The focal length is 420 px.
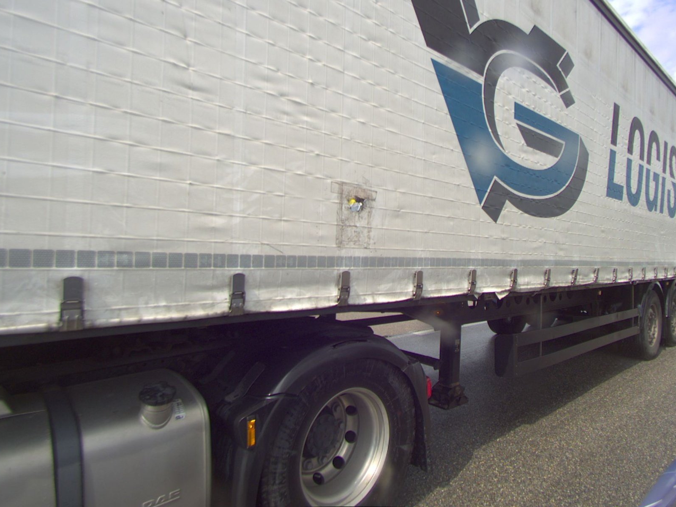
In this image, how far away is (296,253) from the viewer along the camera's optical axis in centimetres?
192

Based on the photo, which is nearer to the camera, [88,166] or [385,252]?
[88,166]

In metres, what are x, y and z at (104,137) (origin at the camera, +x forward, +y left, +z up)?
(1.33, 0.72, 0.35)

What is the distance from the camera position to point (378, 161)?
2.06 metres

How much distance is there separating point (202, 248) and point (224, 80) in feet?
1.95

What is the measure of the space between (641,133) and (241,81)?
5.20m

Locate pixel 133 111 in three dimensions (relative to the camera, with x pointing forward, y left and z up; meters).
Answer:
(1.36, 0.65, 0.44)

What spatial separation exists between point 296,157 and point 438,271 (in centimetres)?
118

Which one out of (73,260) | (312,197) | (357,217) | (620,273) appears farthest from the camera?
(620,273)

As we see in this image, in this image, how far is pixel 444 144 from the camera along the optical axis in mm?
2494

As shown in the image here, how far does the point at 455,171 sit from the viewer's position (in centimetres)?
258

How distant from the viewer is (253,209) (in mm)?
1615

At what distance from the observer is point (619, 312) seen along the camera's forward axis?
18.7 feet

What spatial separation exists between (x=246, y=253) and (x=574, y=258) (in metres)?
3.33

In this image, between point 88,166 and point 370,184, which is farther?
point 370,184

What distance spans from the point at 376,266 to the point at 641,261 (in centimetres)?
472

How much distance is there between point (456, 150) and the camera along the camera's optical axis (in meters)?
2.57

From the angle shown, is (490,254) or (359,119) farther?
(490,254)

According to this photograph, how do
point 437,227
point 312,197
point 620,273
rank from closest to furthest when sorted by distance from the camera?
point 312,197
point 437,227
point 620,273

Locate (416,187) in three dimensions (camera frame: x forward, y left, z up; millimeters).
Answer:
(2223, -421, 340)

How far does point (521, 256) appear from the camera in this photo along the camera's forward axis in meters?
3.06

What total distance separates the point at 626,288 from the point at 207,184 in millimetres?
6064

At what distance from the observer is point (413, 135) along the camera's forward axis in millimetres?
2237
